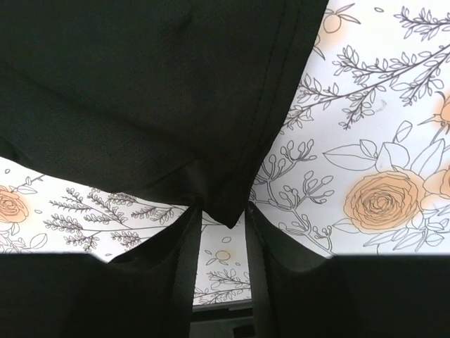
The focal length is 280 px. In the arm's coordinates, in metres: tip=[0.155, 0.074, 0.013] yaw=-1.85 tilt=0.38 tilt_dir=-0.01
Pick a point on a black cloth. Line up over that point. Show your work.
Black cloth: pixel (157, 101)
Where the gripper would land: (222, 207)
Offset right in the image: about -0.029 m
Offset up in the image: about 0.057 m
Image right, in the arm's axes = (cos(yaw), sin(yaw)) = (cos(-1.85), sin(-1.85)) = (-0.276, -0.961)
Image up, in the arm's axes = (-sin(yaw), cos(yaw)) = (0.961, -0.276)
Move = offset right * image right + offset up * image up = -0.029 * (-0.276, -0.961) + 0.057 * (0.961, -0.276) = (0.063, 0.012) m
Goal = tip + move = (0.155, 0.074) + (0.063, 0.012) = (0.218, 0.086) m
Length of the move = sqrt(0.063^2 + 0.012^2) = 0.064 m
Lined up already (within 0.02 m)? 0.064 >= 0.02, so no
